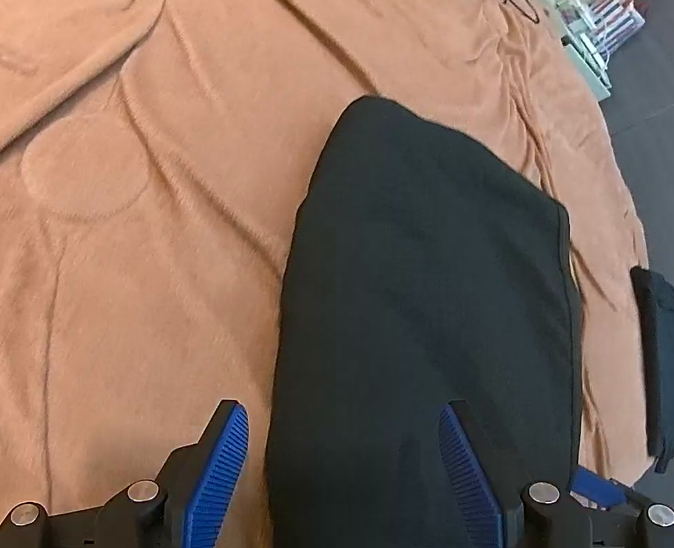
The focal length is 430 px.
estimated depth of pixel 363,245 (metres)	0.179
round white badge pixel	not in frame
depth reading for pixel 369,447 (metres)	0.145
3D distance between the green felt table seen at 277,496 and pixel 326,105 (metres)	not in the image
